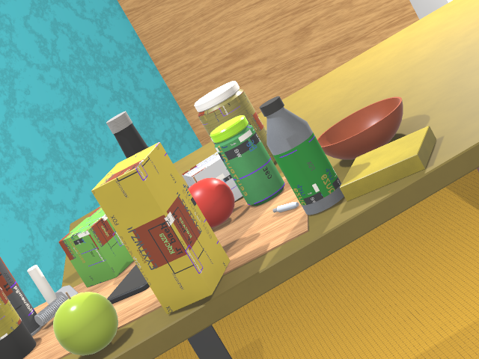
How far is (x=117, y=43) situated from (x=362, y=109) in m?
3.892

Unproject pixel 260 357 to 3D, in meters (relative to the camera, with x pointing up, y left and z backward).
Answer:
(-0.602, -0.072, -3.673)

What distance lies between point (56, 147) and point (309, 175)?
11.952 feet

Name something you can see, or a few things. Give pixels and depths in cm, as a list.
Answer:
- plug (286,207): 148.3 cm
- bowl (359,123): 161.9 cm

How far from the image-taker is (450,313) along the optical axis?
10.520ft

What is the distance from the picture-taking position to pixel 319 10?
4.921 m

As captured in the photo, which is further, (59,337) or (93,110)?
(93,110)

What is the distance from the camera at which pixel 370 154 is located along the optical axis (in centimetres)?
144.5

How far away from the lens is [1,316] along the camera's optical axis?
1503 mm

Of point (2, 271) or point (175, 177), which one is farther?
point (2, 271)

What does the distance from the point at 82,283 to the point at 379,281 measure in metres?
2.132

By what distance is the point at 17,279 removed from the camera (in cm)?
455.3

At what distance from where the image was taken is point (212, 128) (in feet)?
5.826

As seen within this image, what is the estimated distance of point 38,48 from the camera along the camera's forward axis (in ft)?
16.374

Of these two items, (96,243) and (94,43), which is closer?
(96,243)

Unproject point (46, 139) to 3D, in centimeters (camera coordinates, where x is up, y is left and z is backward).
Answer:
(18.0, 87.0, -487.6)

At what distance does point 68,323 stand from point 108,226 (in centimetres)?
36.2

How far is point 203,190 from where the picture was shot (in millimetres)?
1583
